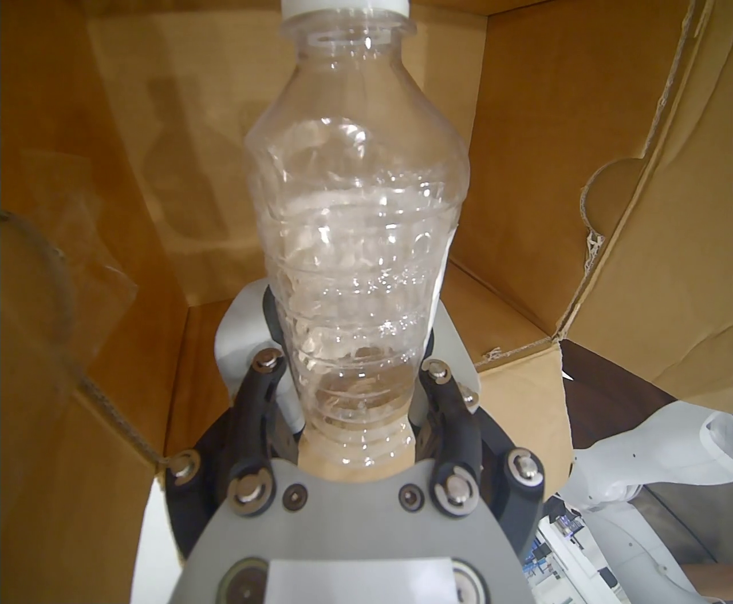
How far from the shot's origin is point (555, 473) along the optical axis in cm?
22.0

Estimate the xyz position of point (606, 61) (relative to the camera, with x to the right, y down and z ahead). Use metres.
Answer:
(0.149, -0.146, 0.143)

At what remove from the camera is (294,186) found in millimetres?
66

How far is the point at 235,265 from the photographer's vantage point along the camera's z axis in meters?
0.247

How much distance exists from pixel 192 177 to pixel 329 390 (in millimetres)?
194

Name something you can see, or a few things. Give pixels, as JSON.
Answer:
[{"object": "clear bottle", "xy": [354, 246]}]

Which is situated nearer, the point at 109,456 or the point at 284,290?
the point at 284,290

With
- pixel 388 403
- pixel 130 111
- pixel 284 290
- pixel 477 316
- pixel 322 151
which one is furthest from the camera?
pixel 477 316

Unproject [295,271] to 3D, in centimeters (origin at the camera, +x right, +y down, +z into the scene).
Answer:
(-1.7, -1.0, 7.7)

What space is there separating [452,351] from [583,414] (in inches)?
30.53

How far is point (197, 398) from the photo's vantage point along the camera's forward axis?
0.176m

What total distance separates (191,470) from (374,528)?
4.7 centimetres

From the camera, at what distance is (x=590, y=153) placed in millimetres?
169

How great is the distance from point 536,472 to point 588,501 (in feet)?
1.929

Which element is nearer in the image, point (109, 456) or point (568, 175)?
point (109, 456)

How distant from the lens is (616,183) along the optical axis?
162 mm

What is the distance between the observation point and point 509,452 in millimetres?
68

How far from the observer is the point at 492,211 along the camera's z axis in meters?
0.256
